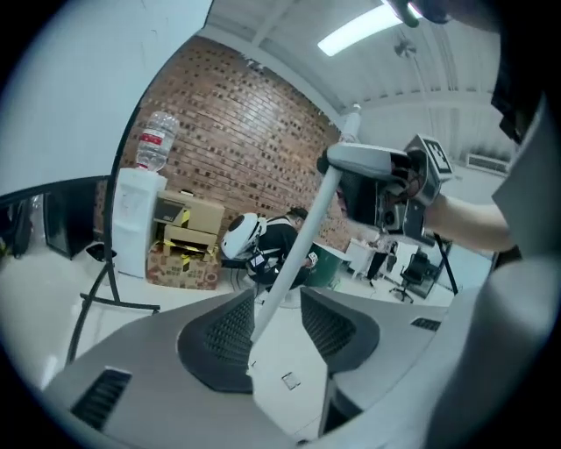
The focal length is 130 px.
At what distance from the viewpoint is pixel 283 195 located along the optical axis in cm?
163.8

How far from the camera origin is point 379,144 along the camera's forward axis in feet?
6.964

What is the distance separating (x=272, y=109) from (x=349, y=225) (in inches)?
100.65

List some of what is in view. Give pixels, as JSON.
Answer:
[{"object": "handle", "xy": [294, 254]}, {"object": "water dispenser", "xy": [132, 220]}]

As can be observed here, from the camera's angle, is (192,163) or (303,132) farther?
(303,132)

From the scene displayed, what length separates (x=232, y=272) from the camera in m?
1.471

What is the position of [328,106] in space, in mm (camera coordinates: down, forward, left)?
(-1710, 1575, -799)

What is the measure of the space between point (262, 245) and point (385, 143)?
3.063 meters

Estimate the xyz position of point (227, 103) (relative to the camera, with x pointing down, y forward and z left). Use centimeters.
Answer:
(-114.9, 103.0, 48.2)

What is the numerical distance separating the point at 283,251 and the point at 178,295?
0.944 metres

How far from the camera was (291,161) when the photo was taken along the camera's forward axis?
1559mm

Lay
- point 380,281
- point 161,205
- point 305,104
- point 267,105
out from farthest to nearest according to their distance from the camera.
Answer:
point 380,281 → point 305,104 → point 267,105 → point 161,205

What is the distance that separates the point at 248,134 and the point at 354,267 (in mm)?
3250

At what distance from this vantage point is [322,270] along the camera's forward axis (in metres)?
1.539

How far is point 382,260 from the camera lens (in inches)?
103.00

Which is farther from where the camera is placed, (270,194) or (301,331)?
(270,194)

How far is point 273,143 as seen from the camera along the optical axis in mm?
1382

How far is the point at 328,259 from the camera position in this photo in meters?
1.461
